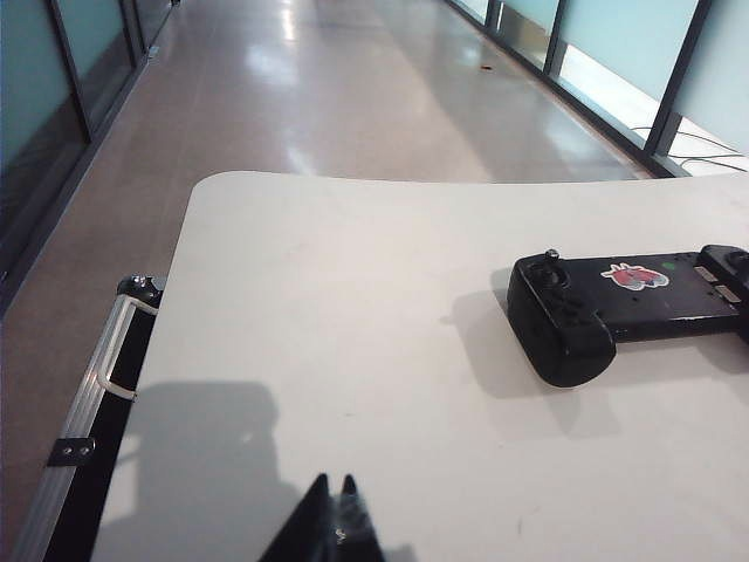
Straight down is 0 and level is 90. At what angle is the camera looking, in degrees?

52

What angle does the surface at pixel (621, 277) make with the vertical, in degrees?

89

